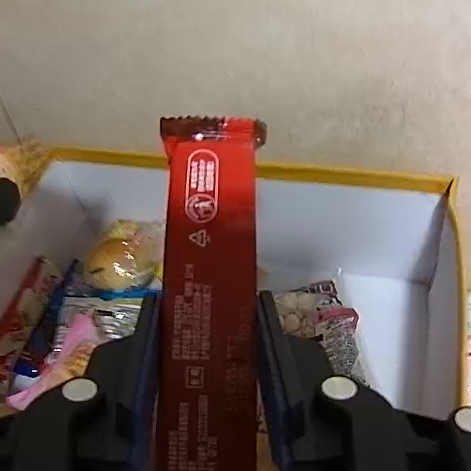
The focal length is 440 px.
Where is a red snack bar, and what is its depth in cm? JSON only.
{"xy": [209, 300], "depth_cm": 11.6}
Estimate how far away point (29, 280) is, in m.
0.342
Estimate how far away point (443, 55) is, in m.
0.213
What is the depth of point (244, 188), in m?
0.134
